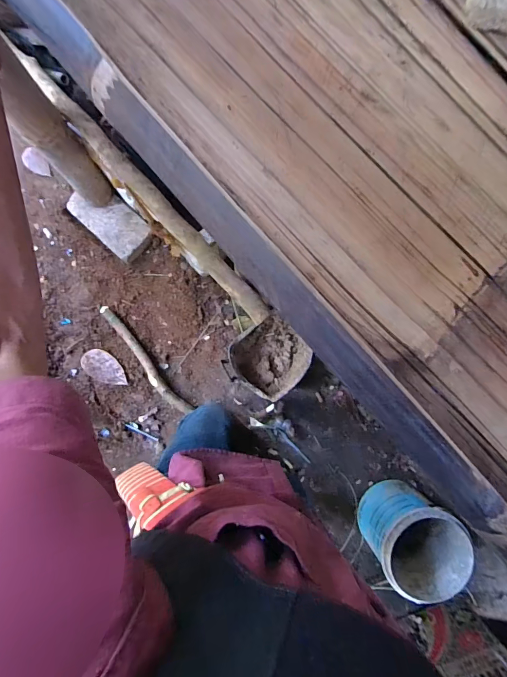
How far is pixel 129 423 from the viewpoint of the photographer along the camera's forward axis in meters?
0.95

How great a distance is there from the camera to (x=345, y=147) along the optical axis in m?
0.30

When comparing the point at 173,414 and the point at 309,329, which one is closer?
the point at 309,329

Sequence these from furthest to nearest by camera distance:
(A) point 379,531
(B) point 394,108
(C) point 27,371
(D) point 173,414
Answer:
1. (D) point 173,414
2. (A) point 379,531
3. (B) point 394,108
4. (C) point 27,371

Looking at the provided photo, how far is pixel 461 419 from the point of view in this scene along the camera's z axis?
11.94 inches

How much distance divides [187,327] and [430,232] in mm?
735

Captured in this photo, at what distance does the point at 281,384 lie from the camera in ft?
2.98

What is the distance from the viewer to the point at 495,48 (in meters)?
0.31

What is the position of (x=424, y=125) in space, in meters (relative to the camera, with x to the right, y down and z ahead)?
(0.137, -0.171, 0.302)

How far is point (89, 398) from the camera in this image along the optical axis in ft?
3.03

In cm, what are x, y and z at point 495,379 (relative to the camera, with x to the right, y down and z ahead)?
(19.3, 3.2, 30.1)

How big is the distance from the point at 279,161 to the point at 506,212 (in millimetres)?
185

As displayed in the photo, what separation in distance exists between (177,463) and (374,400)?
0.35 m

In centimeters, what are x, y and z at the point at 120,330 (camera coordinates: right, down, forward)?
(-32.5, -2.0, 92.5)

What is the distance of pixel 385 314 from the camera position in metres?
0.29

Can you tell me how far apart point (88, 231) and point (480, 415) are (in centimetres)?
98.1

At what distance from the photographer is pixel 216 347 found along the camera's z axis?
96.8 centimetres

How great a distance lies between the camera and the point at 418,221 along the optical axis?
0.30m

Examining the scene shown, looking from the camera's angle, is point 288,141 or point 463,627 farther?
point 463,627

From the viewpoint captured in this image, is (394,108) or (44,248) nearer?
(394,108)

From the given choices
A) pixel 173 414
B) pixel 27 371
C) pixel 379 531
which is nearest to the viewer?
pixel 27 371

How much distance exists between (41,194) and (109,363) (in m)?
0.47

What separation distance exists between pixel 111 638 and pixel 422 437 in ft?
0.74
